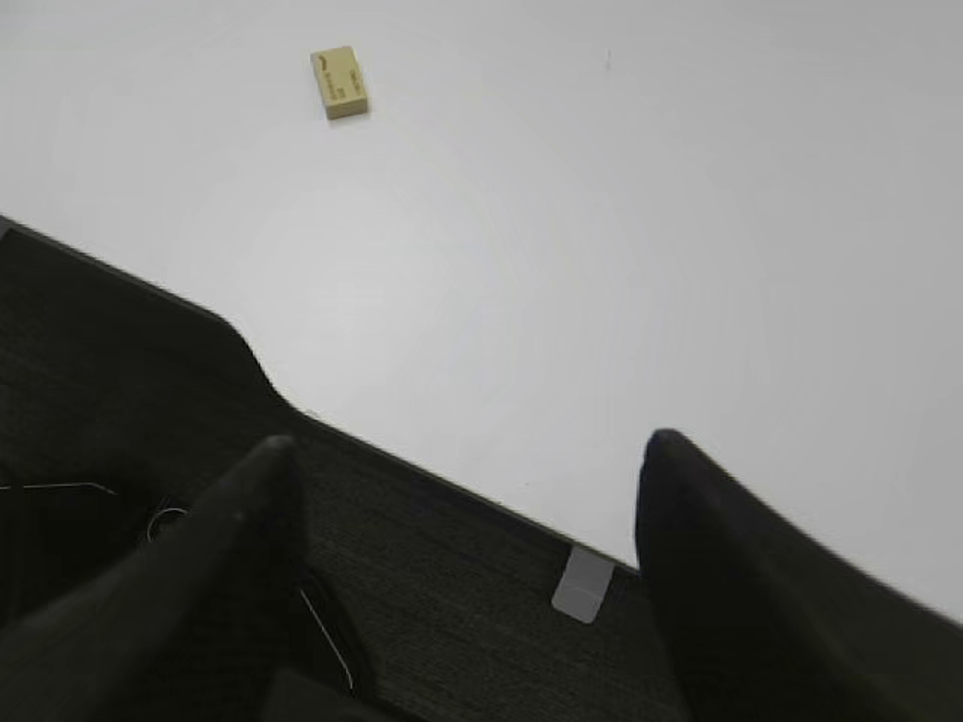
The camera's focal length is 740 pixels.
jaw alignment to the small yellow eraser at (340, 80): 6.1 centimetres left / 3.6 centimetres up
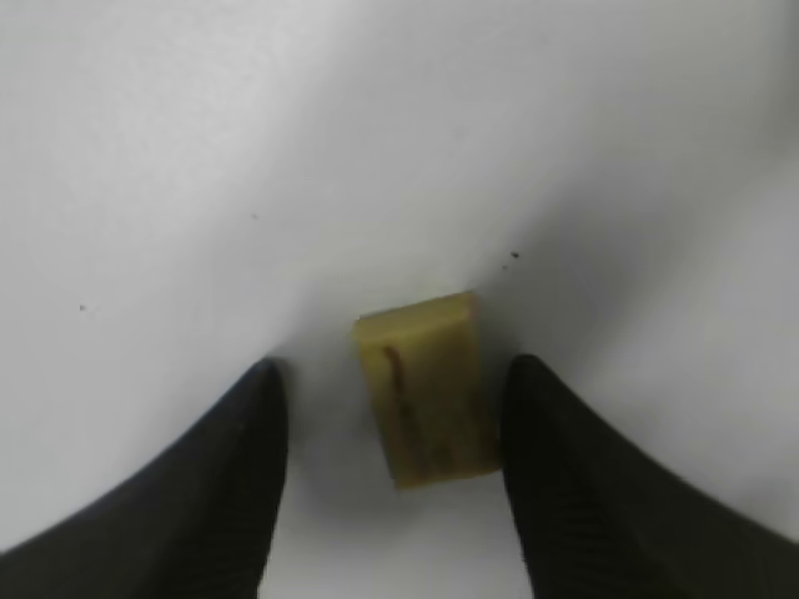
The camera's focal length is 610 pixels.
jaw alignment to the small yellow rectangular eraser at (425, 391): 0.5 centimetres right / 1.0 centimetres up
